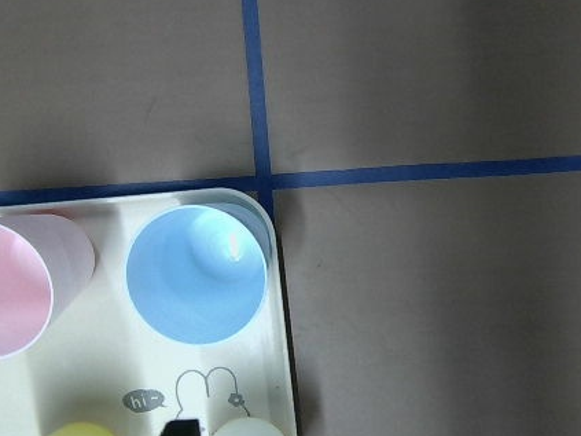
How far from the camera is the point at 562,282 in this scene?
1.337ft

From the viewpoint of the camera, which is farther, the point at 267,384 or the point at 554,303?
the point at 267,384

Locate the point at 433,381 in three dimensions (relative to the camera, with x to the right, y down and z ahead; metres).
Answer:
(0.097, 0.111, 0.428)

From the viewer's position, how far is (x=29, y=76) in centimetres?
42.1

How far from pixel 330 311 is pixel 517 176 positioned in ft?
0.497

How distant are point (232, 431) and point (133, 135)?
20.0 centimetres

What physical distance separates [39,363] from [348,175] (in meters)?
0.245

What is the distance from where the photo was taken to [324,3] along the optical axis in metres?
0.395

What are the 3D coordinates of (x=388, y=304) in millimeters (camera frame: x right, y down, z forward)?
(65, 58, 422)

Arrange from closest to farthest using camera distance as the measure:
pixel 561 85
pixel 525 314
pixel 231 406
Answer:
pixel 561 85 → pixel 525 314 → pixel 231 406

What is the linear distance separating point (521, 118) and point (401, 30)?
0.310 ft

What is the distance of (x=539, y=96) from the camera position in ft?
1.280

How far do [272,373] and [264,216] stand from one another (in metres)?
0.110

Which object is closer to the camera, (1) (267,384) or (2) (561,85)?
(2) (561,85)

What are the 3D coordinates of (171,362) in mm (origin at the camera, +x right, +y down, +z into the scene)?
(-80, 98, 444)

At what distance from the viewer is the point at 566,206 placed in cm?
39.9

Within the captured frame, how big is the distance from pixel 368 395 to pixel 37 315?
0.217 m

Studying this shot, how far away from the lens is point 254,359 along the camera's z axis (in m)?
0.437

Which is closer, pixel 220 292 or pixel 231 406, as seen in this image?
pixel 220 292

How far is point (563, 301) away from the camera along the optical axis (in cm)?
40.9

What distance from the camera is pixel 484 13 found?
38.5 centimetres

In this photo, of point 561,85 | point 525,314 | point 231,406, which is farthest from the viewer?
point 231,406

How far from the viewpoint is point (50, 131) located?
0.425 meters
